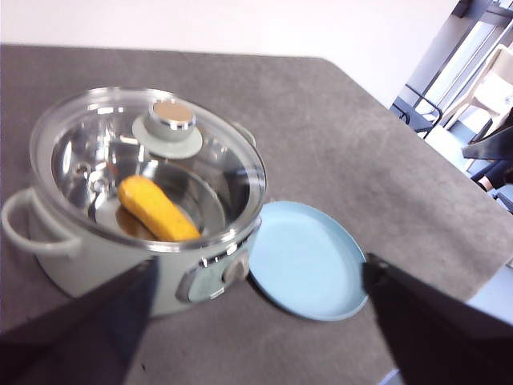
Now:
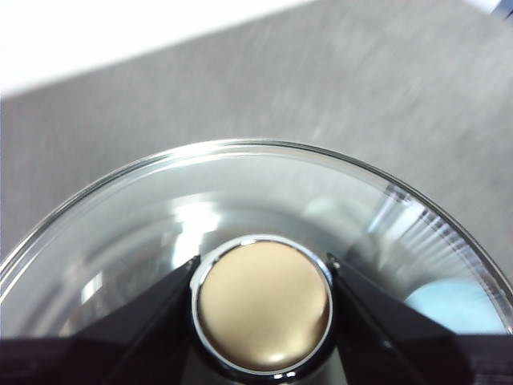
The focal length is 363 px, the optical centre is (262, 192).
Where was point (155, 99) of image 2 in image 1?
[130, 75]
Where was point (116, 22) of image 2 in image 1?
[115, 21]
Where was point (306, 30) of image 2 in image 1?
[245, 69]
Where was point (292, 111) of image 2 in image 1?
[224, 108]
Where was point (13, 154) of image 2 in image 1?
[21, 78]
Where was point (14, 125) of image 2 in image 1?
[24, 62]
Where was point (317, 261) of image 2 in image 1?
moved
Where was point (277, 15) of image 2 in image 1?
[227, 56]
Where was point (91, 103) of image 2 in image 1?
[84, 65]
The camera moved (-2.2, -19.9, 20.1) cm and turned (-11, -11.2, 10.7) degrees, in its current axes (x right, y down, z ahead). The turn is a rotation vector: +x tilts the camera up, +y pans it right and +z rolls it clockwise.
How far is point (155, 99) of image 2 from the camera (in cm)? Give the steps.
Match in image 1: (130, 75)
Lens distortion: small
Without the rotation = (130, 75) rotated by (11, 11.2, -10.7) degrees = (173, 23)
Disparity in y = 23 - 99 = -76 px
Pixels from centre = 23 - 192 = -169 px
Depth = (focal length * move down - pixels from centre * move ahead) / disparity = (363 * (-19.9) - (-169) * 20.1) / (-76) = (-7223.7 - (-3396.9)) / (-76) = -3826.8 / (-76) = 50.4 cm
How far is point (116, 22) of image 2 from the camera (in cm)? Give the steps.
Match in image 1: (115, 21)
Lens distortion: small
Without the rotation = (115, 21) rotated by (11, 11.2, -10.7) degrees = (145, -31)
Disparity in y = -31 - 22 = -53 px
Pixels from centre = -31 - 192 = -223 px
Depth = (focal length * move down - pixels from centre * move ahead) / disparity = (363 * (-19.9) - (-223) * 20.1) / (-53) = (-7223.7 - (-4482.3)) / (-53) = -2741.4 / (-53) = 51.7 cm
